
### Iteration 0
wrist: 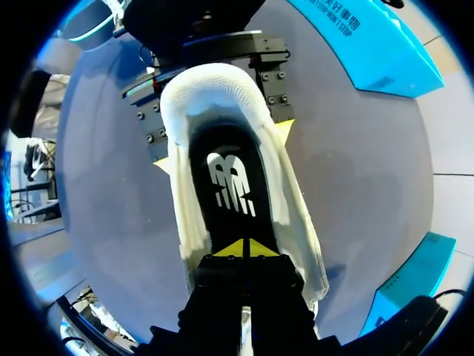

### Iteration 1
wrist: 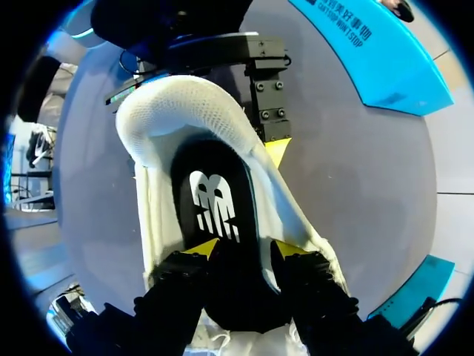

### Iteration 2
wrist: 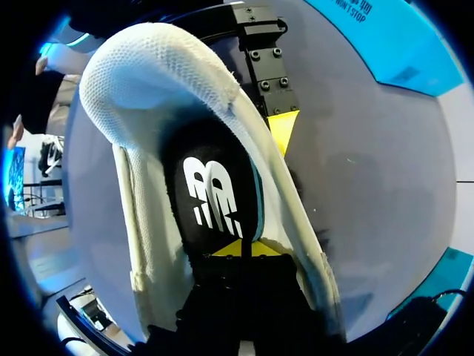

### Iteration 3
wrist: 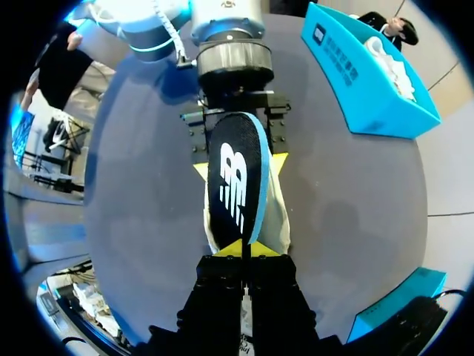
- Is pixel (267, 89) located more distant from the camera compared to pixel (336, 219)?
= Yes
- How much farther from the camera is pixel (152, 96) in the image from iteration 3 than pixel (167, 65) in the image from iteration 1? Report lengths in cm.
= 20.2
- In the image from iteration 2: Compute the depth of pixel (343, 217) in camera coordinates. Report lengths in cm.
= 12.8
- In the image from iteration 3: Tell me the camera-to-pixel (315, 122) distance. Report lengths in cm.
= 25.2
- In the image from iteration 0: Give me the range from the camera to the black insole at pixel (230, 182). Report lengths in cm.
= 12.9
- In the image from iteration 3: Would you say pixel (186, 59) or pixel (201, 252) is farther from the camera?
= pixel (201, 252)
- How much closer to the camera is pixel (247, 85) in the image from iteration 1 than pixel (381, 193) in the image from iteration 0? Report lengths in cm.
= 2.4
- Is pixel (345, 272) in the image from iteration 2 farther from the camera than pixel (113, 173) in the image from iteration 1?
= No
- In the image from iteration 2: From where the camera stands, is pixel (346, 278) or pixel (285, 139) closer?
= pixel (285, 139)
